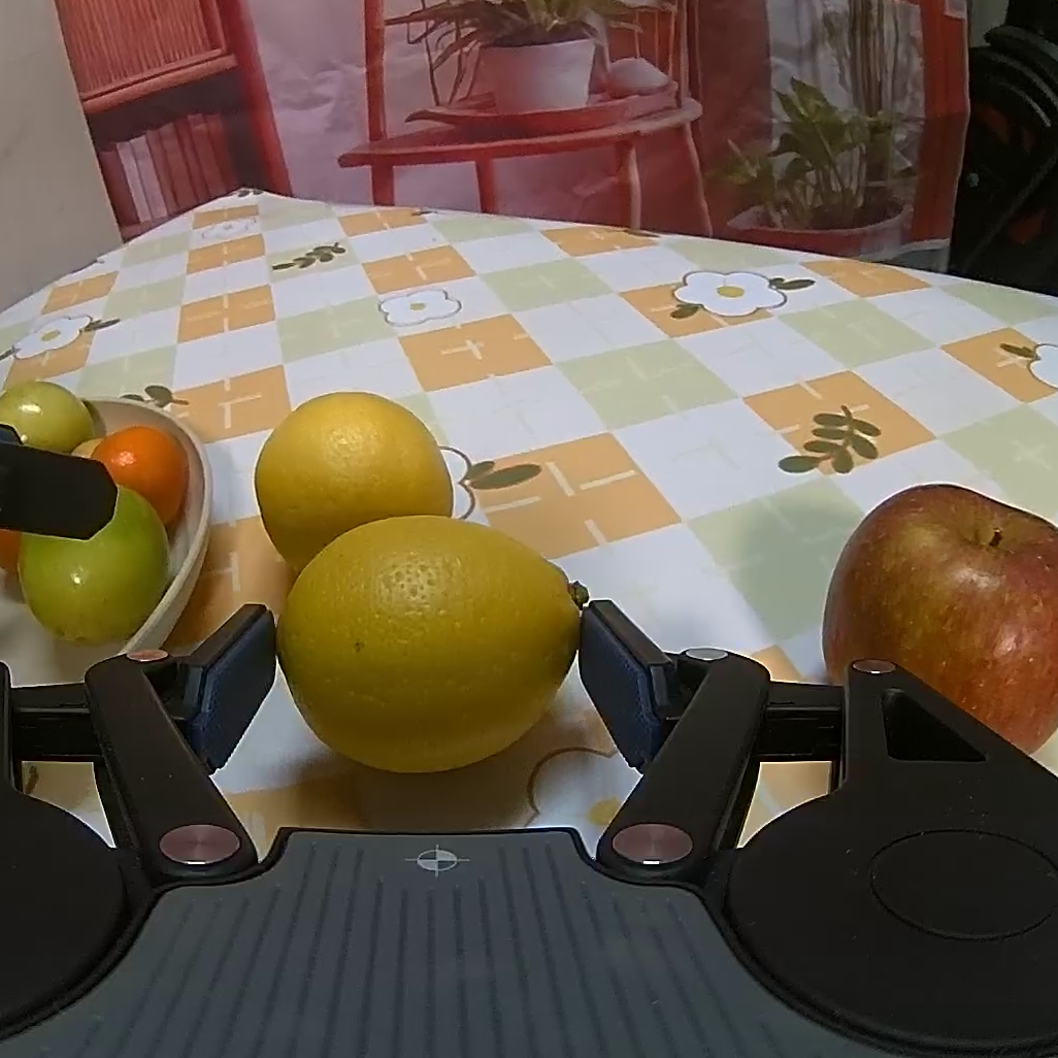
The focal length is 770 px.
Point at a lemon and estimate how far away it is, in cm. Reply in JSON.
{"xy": [425, 636], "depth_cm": 12.3}
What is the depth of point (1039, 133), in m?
0.834
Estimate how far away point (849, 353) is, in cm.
29.3
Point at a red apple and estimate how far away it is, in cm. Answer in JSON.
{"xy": [953, 585], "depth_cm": 11.9}
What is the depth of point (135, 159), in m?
0.793
